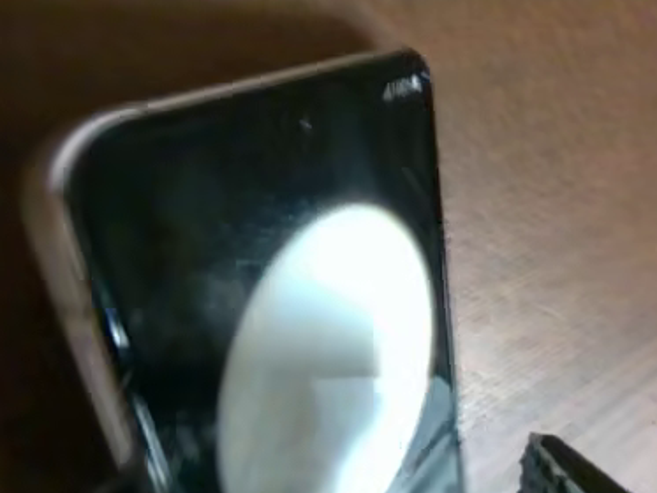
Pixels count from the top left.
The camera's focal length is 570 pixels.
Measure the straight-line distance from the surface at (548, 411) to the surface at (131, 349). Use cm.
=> ~13.3 cm
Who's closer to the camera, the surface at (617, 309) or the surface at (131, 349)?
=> the surface at (131, 349)
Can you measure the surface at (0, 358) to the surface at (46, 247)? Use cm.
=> ~1.7 cm
